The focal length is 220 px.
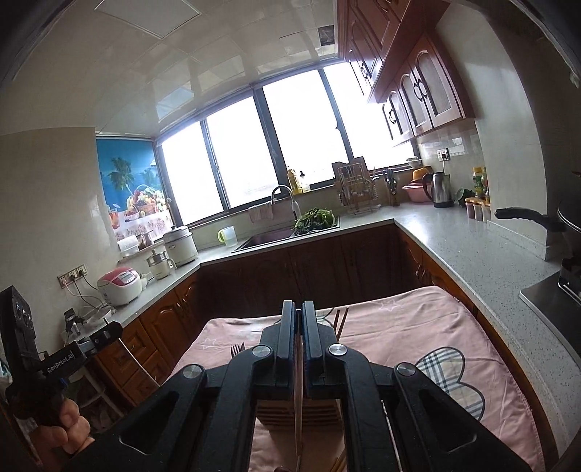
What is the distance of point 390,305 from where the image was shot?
578mm

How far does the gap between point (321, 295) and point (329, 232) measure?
44.7 centimetres

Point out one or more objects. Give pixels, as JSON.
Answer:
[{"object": "fork", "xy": [238, 350]}]

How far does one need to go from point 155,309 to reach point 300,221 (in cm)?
118.8

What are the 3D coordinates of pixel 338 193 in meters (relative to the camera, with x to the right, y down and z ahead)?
(0.323, -0.419, 1.627)

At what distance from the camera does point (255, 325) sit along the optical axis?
683 mm

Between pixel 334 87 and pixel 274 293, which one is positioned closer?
pixel 274 293

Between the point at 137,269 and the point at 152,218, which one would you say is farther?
the point at 152,218

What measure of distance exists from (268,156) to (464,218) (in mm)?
1750

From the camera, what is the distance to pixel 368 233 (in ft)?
4.30

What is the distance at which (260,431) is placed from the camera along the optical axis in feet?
1.00

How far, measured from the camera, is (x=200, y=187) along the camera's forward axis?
2233mm

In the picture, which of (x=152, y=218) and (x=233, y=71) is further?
(x=152, y=218)

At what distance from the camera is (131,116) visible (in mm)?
1382

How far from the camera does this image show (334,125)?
182.3 centimetres

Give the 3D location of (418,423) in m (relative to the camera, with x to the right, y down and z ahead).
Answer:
(0.034, 0.049, 0.041)

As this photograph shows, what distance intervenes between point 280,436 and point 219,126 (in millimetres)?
2470

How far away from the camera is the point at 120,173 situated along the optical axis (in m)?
1.57
